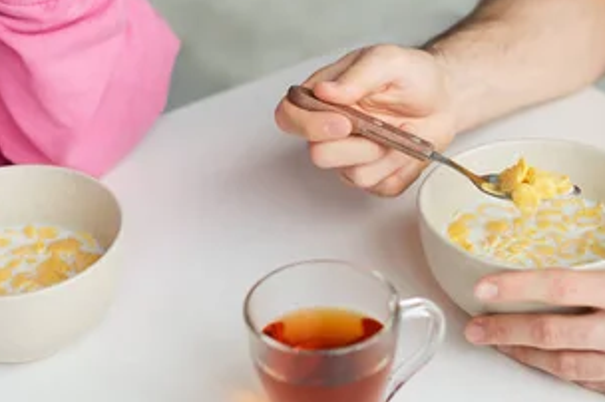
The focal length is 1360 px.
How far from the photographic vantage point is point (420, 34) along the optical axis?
4.76 ft

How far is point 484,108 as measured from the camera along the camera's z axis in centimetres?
125

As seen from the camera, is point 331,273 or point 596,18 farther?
point 596,18

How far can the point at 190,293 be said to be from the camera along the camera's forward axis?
1.06 m

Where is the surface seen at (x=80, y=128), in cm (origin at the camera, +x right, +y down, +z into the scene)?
(-20, -6, 121)

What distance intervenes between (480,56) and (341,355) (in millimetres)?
507

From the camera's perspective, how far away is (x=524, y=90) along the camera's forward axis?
1270mm

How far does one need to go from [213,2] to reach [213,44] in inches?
7.7

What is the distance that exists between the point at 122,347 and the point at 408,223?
0.89ft

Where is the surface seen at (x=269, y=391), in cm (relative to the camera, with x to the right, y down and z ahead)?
(-2, 12, 88)

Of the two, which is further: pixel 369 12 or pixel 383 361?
pixel 369 12

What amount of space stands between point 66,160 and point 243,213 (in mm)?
189

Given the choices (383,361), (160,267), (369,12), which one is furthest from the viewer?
(369,12)

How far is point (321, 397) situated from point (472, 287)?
0.54 ft

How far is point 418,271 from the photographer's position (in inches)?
42.1

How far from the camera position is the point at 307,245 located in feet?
3.62

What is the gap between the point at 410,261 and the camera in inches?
42.7

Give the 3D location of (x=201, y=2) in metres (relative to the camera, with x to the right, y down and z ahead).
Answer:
(-0.23, -0.46, 3.15)

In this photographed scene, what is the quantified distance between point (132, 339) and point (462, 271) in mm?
250

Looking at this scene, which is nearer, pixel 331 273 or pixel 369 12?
pixel 331 273

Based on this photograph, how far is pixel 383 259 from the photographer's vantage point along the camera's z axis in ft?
3.56

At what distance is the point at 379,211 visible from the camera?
1.15 meters

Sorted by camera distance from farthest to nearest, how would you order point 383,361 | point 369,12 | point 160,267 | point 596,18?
1. point 369,12
2. point 596,18
3. point 160,267
4. point 383,361
